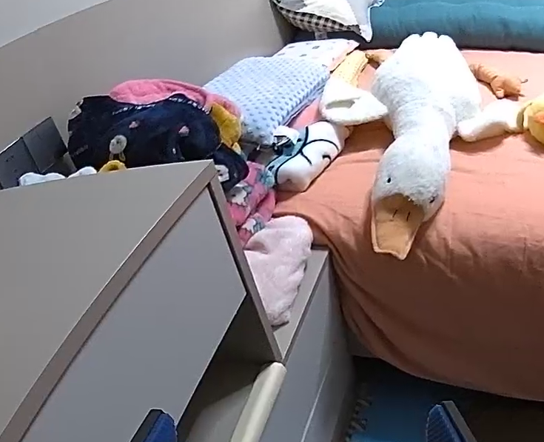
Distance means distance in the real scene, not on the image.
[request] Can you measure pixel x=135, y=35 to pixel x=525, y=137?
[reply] 95.8 centimeters
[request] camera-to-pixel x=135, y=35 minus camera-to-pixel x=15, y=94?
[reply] 29.5 centimeters
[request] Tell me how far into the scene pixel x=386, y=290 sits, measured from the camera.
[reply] 81.3 centimeters
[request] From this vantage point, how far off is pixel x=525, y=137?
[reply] 94.2 centimeters
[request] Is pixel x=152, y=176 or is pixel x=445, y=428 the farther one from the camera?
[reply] Pixel x=152, y=176
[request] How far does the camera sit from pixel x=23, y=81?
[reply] 75.1 centimeters
